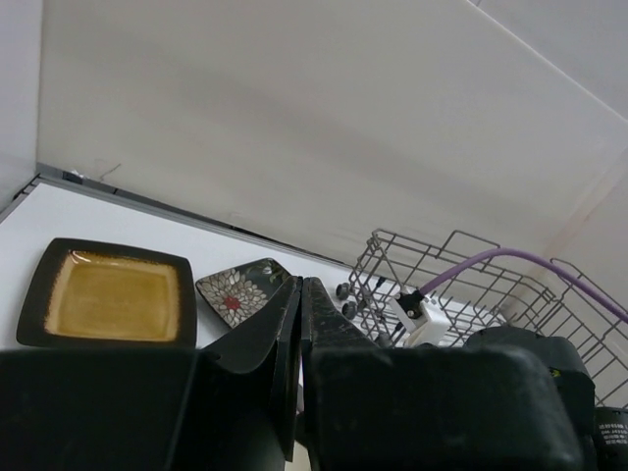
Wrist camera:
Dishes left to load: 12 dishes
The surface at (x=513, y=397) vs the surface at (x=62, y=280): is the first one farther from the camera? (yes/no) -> No
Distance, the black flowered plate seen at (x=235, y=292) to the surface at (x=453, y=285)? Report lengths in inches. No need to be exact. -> 24 in
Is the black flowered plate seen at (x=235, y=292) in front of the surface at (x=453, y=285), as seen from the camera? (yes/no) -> Yes
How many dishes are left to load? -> 12 dishes
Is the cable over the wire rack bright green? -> No, the cable over the wire rack is purple.
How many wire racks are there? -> There is one wire rack.
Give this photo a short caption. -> Tableware and a rack on a white surface
